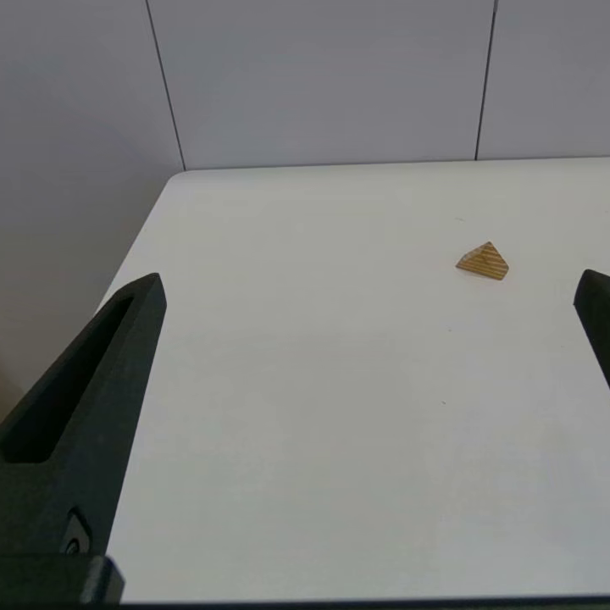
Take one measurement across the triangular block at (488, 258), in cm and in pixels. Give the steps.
Real size ≈ 4.1 cm
Edges: (466, 252), (506, 264)
Size in pixels = √((506 − 466)² + (264 − 252)²) = 42 px
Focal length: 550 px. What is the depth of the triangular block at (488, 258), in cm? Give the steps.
Depth = focal length × real size ÷ size in pixels = 550 × 4.1 ÷ 42 = 53.7 cm
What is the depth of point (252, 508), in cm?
35.2
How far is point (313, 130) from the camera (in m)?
0.70
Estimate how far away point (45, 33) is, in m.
0.62
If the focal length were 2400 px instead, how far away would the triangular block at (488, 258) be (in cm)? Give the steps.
Depth = focal length × real size ÷ size in pixels = 2400 × 4.1 ÷ 42 = 234.3 cm
